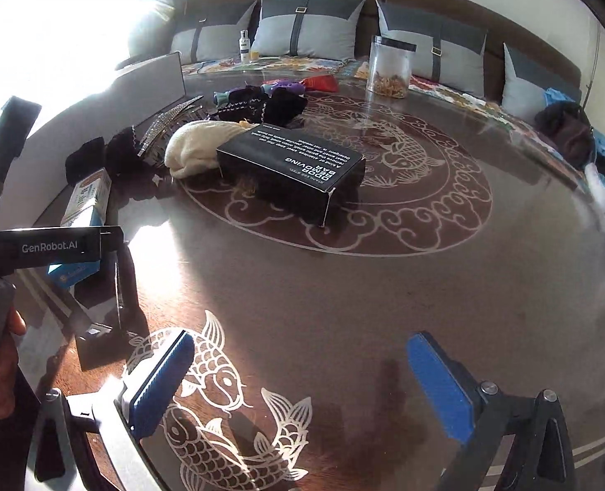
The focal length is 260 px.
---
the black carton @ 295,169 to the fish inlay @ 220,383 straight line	13.6 centimeters
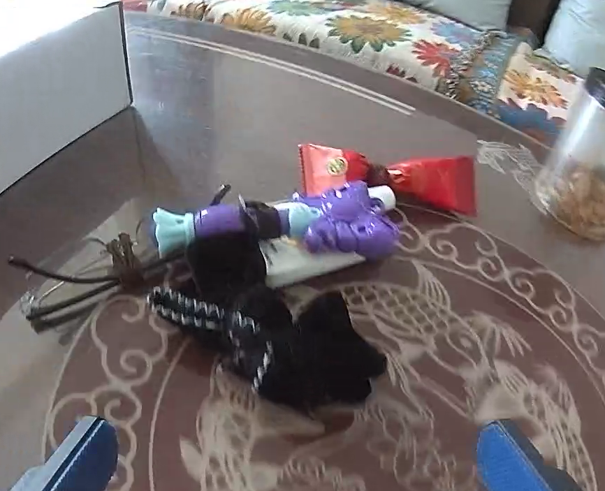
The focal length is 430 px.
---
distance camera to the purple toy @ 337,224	21.9 centimeters
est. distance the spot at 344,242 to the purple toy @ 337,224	1.0 centimeters
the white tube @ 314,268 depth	22.5 centimeters
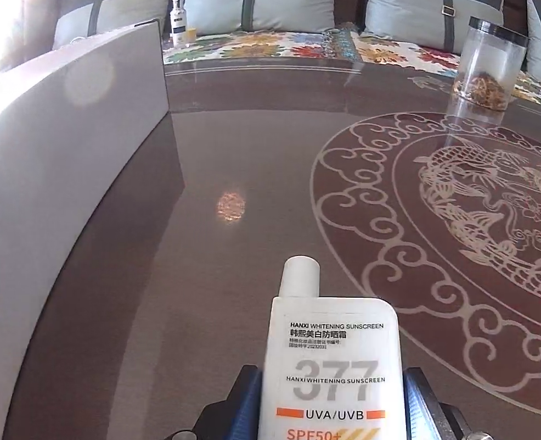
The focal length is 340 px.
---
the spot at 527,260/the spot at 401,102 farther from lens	the spot at 401,102
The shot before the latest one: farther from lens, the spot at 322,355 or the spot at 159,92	the spot at 159,92
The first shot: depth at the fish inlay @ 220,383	11.0 centimeters
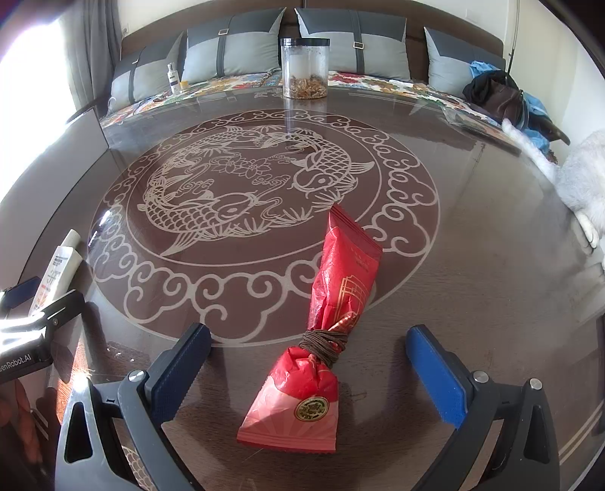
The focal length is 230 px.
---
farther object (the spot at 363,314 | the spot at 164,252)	the spot at 164,252
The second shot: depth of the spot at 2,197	26.4 centimeters
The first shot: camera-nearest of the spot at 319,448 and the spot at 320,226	the spot at 319,448
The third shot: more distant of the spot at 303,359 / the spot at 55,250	the spot at 55,250
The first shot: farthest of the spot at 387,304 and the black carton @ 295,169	the black carton @ 295,169
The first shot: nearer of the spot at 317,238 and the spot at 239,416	the spot at 239,416
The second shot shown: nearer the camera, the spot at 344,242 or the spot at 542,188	the spot at 344,242
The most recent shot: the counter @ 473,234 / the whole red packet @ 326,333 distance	15.2 centimeters
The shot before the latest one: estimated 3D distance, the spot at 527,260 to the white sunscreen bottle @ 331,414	16.3 centimeters
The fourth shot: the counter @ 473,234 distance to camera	15.5 centimeters
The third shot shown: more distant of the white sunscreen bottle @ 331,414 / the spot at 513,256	the spot at 513,256
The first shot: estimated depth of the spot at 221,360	11.8 centimeters
